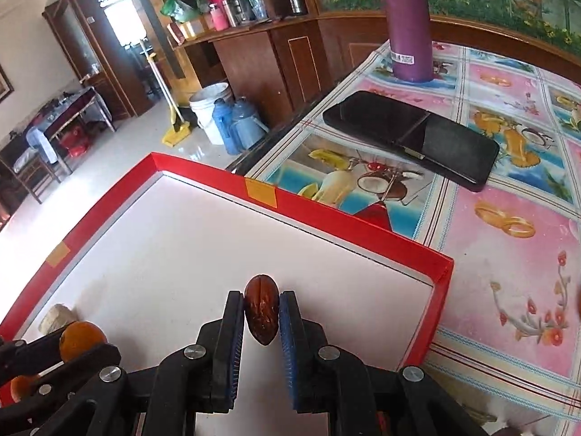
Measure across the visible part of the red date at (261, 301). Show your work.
Physical span ~ 3.3 cm
Edge pixels: (261, 274), (261, 344)
Span in pixels = 344 - 274 = 70 px
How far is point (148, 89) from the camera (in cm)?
319.8
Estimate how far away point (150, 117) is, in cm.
289.6
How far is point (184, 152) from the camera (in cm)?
198.0
